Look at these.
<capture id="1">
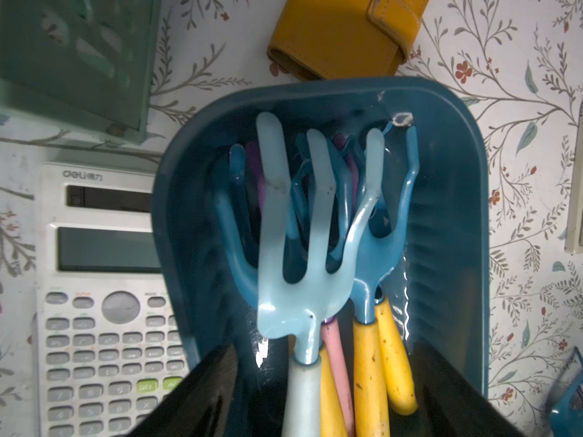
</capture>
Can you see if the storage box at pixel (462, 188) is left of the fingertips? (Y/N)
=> N
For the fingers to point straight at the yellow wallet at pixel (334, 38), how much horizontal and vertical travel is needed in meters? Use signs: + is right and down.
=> [0.009, -0.112]
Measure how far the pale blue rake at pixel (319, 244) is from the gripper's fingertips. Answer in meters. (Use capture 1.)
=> 0.046
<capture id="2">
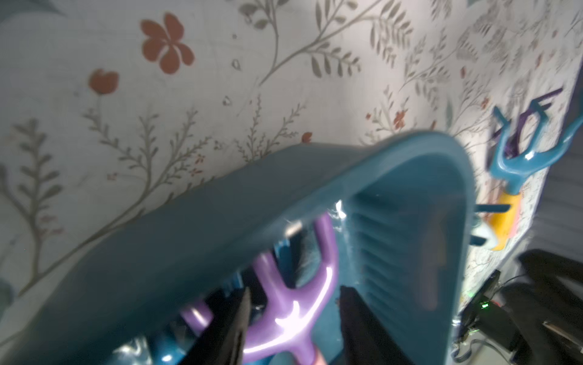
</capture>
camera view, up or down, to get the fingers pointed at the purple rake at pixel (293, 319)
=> down
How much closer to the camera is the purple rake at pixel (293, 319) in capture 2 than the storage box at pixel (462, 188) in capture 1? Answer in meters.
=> 0.033
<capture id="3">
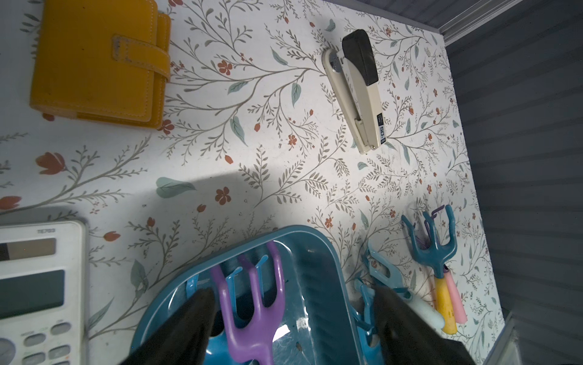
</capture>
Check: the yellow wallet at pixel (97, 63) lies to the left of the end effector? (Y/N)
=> Y
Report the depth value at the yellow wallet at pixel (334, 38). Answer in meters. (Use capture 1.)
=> 0.145
